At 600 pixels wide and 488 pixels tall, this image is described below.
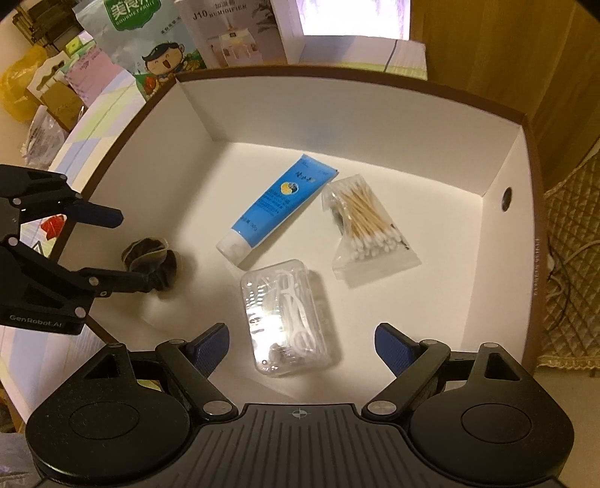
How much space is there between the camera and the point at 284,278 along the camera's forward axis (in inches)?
8.65

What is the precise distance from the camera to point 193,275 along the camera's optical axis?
268mm

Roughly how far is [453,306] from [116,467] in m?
0.242

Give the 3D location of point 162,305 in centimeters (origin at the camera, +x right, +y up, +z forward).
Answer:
(-14.0, -4.7, 26.3)

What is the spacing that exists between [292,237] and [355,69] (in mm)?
159

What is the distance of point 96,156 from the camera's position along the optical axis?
1.329 feet

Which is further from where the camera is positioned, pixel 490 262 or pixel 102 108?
pixel 102 108

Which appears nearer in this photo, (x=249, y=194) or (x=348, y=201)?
(x=348, y=201)

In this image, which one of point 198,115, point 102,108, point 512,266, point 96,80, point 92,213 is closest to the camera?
point 512,266

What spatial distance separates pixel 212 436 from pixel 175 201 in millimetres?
306

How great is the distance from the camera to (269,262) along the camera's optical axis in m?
0.257

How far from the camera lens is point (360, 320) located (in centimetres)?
22.4

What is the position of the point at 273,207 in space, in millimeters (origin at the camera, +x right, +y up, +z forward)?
(-24, 48, 256)

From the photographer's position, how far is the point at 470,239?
226 mm

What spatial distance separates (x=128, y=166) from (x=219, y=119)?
119 mm

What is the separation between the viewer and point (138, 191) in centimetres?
25.2

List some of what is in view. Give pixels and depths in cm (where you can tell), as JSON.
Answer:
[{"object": "brown hair scrunchie", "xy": [151, 262], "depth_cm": 23.6}, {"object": "humidifier box", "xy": [233, 33], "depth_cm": 28.6}, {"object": "green snack bag", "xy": [149, 49], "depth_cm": 29.8}, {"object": "quilted cushion", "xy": [573, 262]}, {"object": "blue tube", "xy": [277, 204], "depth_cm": 25.7}]

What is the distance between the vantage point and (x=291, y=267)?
221 millimetres
